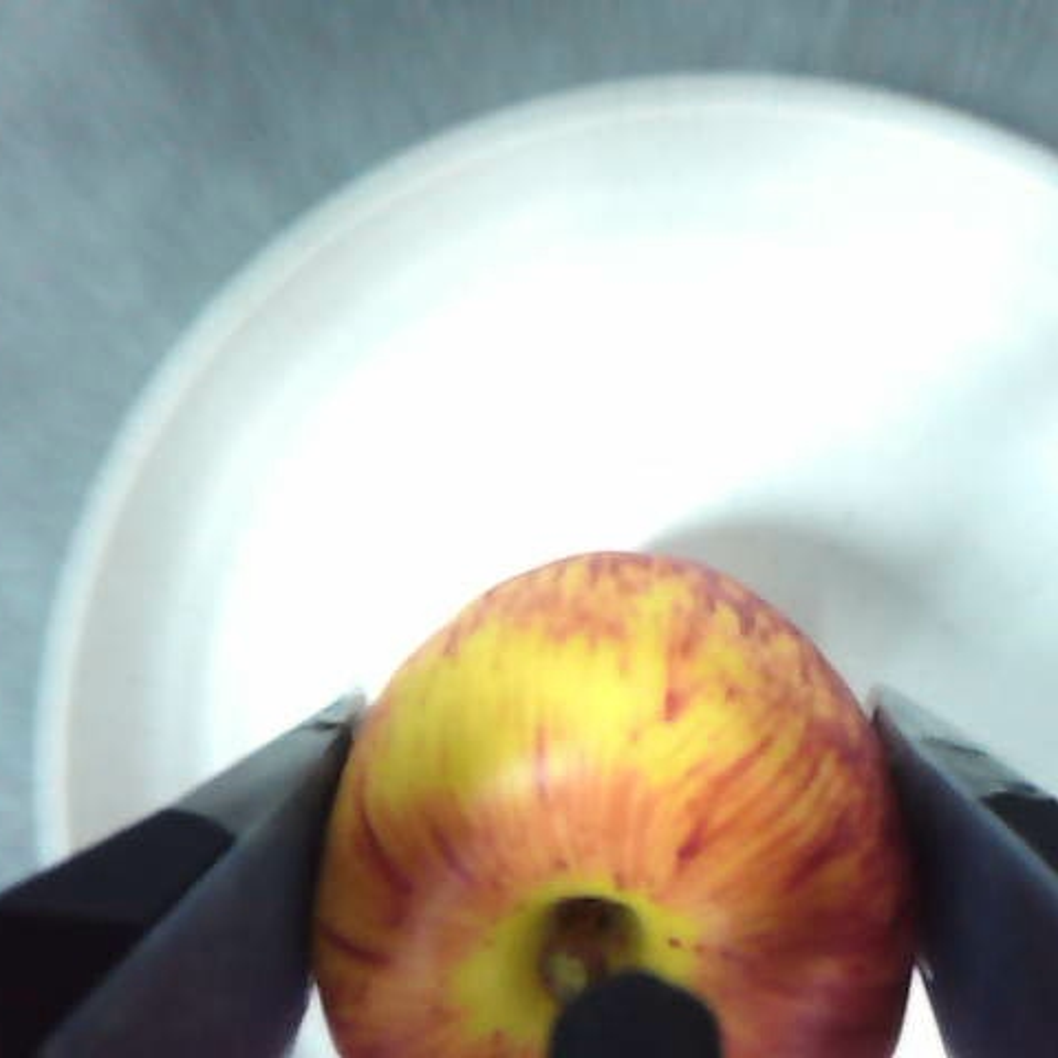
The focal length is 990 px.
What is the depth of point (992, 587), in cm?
15.6
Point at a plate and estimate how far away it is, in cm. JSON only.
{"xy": [818, 340], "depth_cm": 16.1}
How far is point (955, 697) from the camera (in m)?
0.16
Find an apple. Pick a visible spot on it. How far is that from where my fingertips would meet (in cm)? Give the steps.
Where the fingertips would meet: pixel (618, 717), depth: about 13.4 cm
Apple: pixel (618, 770), depth: about 9.0 cm
Forward = object depth - fingertip depth = 9.0 - 13.4 = -4.4 cm
Right of the fingertips: about 0.0 cm
Down from the fingertips: about -0.4 cm
Distance = sqrt(forward^2 + right^2 + down^2) = sqrt((-4.4)^2 + 0.0^2 + (-0.4)^2) = 4.4 cm
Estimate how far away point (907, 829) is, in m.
0.11
